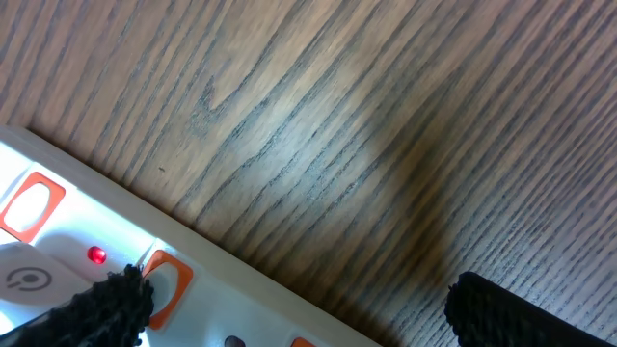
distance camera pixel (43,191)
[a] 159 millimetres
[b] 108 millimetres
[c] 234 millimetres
b
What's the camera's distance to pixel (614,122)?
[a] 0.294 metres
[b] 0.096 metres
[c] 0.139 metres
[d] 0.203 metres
b
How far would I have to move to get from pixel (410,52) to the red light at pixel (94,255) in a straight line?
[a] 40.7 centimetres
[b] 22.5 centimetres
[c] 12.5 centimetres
c
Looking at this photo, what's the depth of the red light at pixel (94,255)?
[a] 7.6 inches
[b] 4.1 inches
b
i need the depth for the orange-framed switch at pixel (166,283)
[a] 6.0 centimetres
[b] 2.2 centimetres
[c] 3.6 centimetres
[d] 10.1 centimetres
d
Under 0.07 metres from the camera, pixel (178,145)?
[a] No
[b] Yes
a
